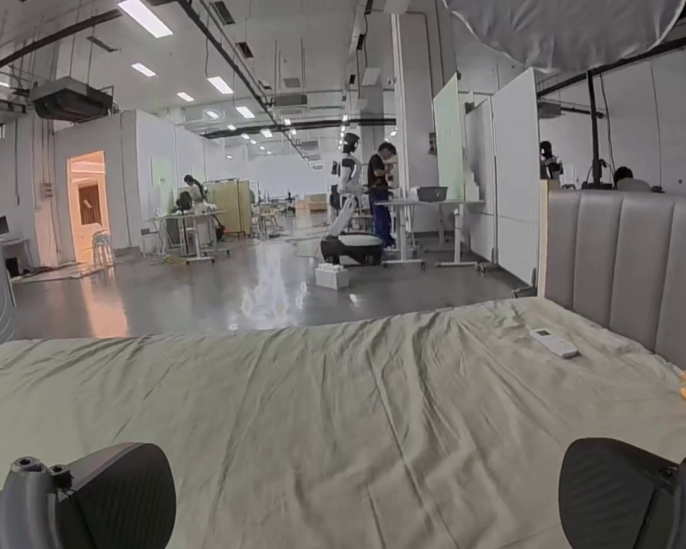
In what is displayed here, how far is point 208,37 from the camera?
4665mm

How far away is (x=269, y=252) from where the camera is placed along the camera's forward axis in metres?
5.55

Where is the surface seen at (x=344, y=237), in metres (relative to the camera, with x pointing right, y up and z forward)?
(0.013, 0.431, 4.133)

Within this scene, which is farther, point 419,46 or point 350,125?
point 350,125

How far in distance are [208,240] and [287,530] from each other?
21.200 feet

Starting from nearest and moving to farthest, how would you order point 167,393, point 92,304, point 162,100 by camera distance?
point 167,393, point 92,304, point 162,100

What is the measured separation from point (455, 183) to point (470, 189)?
0.784 ft

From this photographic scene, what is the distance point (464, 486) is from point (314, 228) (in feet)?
21.90

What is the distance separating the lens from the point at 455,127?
373.7 cm

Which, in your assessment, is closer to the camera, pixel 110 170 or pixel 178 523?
pixel 178 523

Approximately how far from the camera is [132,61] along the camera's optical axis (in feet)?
18.71

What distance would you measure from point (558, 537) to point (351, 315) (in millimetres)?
2307

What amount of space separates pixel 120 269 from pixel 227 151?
129.52 inches

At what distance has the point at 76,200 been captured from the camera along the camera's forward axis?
6091 millimetres

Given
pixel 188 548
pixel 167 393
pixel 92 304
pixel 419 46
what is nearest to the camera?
pixel 188 548

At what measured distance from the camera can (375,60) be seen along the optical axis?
645.4 centimetres

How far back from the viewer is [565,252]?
910mm

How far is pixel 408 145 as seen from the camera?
18.545ft

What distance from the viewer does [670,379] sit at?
48.2cm

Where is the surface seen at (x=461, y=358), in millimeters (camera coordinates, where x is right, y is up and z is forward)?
(255, -182, 736)

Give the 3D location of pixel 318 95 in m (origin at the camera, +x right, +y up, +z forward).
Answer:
(-0.570, 3.908, 7.244)

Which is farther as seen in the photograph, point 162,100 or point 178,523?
point 162,100

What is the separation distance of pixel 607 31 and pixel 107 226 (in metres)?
7.85
